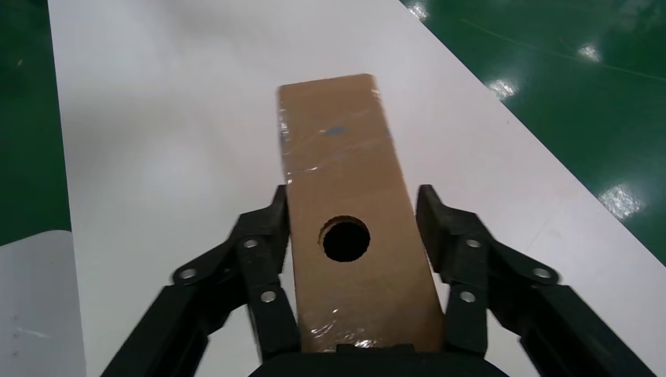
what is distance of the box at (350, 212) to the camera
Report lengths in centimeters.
About 13.9 centimeters.
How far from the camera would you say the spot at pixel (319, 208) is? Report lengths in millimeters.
About 140 millimeters.
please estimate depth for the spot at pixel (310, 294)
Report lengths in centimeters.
About 12.4 centimeters.
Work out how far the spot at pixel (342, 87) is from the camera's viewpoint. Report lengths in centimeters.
About 17.1 centimeters.
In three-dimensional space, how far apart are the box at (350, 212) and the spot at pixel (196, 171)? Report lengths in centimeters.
About 35.4 centimeters.
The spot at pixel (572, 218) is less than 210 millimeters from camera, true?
No.
